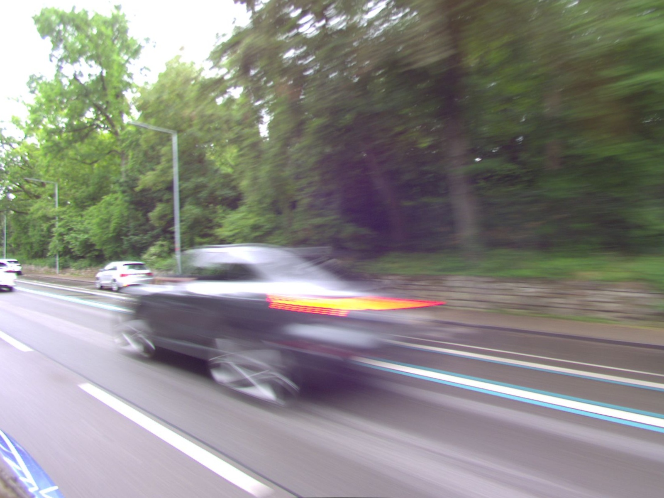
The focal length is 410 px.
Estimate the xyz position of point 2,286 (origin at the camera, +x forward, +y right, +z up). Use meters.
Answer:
(17.75, -13.78, -1.51)

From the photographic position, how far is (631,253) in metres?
10.7

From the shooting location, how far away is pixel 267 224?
19.3 m

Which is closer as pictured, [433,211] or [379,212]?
[433,211]

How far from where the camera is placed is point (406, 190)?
19976 mm

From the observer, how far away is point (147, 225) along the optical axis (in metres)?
28.4

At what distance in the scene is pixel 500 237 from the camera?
1417cm

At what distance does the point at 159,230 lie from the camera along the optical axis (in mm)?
27034

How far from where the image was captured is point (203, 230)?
948 inches

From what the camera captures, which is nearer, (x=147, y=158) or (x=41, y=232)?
(x=147, y=158)

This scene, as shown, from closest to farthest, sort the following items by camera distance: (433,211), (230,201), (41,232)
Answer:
(433,211), (230,201), (41,232)

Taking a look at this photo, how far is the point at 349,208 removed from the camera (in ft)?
61.9

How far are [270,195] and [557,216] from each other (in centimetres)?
1061

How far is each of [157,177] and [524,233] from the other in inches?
773

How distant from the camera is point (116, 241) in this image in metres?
29.8

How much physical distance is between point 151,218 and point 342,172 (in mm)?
17097

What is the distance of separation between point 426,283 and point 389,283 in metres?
0.30

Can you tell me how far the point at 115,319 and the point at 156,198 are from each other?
18428mm

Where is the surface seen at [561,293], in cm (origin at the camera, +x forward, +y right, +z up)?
(1010, 569, -108)

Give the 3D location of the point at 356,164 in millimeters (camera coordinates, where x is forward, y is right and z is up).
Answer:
(17455, 1051, 3467)

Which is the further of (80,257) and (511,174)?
(80,257)

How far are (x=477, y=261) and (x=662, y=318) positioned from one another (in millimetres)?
4608

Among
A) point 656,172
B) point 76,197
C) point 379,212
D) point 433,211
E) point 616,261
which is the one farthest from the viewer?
point 76,197
